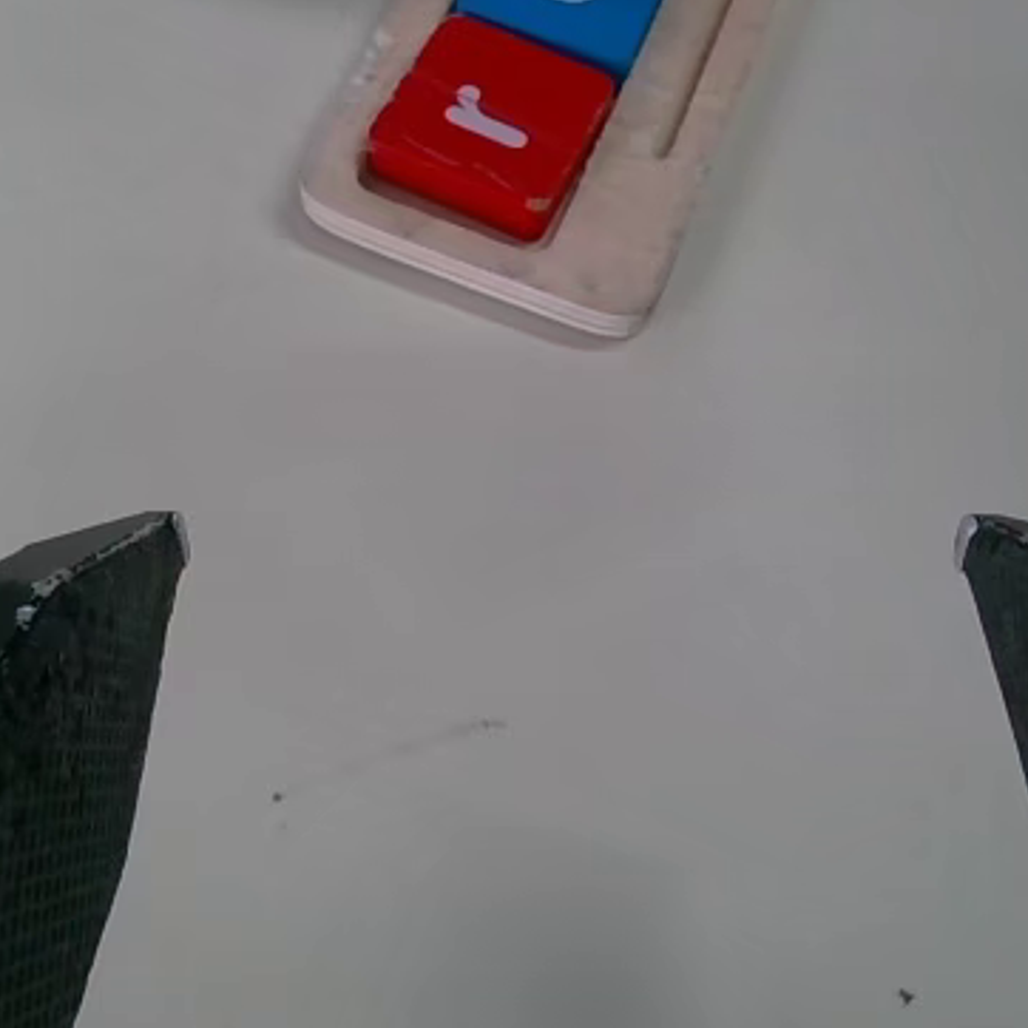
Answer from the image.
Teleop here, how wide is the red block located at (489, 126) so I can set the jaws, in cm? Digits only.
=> 3.0
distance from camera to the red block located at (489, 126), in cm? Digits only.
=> 17.0
